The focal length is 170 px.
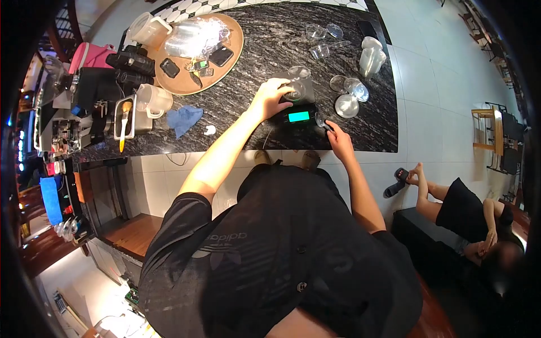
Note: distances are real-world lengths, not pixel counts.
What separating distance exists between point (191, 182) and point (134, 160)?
6.678 ft

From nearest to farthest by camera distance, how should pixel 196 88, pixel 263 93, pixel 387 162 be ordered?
1. pixel 263 93
2. pixel 196 88
3. pixel 387 162

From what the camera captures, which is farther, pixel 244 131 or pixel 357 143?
pixel 357 143

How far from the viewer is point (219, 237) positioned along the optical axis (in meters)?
0.212

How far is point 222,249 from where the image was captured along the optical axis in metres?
0.191

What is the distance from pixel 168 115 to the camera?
59.4 centimetres

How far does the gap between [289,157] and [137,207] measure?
7.007ft

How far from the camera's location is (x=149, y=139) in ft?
2.089

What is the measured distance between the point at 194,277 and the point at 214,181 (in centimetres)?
22.1

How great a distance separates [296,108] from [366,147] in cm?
29.1

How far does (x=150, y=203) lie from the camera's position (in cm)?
171.7

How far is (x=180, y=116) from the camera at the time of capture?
1.818ft

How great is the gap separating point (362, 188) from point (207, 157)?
1.294 ft

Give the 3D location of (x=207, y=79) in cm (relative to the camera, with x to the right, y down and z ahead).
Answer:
(-24.1, -35.1, 55.0)

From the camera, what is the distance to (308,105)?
53.3 centimetres

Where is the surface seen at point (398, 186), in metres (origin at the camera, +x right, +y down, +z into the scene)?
(1.229, 0.136, 1.342)

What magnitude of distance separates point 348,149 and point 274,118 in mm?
264

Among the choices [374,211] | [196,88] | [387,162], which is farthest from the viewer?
[387,162]

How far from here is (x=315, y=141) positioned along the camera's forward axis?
0.576 metres

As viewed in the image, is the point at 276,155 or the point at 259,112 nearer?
the point at 259,112

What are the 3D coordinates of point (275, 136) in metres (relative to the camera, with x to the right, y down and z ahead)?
(0.013, -0.125, 0.585)

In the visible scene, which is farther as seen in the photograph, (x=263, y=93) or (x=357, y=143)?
(x=357, y=143)

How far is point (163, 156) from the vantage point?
158.5 centimetres
